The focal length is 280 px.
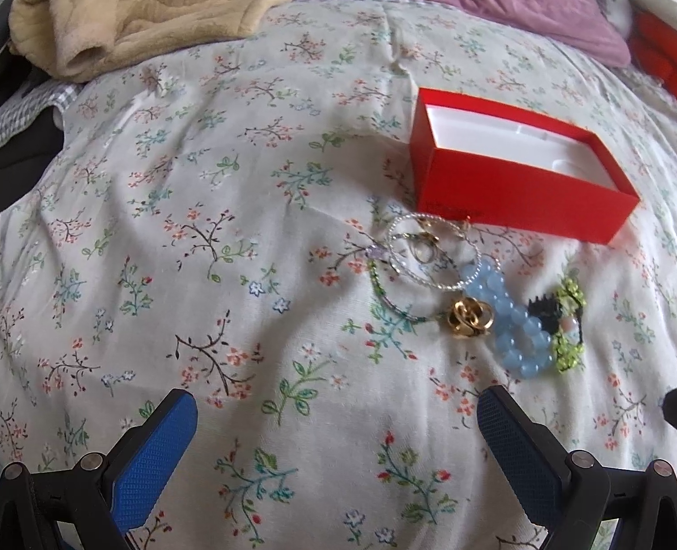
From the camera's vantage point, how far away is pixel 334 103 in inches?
11.71

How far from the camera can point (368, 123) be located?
0.276m

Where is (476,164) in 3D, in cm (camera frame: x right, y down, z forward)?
(8.5, -6.9, 18.3)

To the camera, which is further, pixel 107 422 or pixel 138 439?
pixel 107 422

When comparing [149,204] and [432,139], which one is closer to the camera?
[432,139]

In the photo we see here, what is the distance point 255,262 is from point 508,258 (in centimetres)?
17.3

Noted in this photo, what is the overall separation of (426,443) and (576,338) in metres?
0.124

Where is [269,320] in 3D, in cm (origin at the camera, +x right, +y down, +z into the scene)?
(-3.9, 2.6, 18.3)

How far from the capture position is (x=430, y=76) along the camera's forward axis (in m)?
0.338

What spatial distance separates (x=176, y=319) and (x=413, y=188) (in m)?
0.189

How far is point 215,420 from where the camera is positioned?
0.150 m

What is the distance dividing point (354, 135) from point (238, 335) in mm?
189

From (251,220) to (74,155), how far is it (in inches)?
14.78

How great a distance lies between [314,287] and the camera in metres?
0.192

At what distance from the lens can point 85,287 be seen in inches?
8.10

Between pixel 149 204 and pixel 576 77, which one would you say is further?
pixel 576 77

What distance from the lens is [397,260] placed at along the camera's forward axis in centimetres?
20.3

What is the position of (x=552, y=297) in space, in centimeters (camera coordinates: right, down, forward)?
(14.1, 1.3, 18.4)

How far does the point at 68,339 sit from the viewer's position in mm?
180

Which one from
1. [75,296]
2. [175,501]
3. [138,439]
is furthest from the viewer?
[75,296]

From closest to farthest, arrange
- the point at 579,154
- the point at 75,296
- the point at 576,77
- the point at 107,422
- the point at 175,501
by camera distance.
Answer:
the point at 175,501 < the point at 107,422 < the point at 75,296 < the point at 579,154 < the point at 576,77

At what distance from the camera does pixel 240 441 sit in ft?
0.467

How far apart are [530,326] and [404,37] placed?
0.398 metres
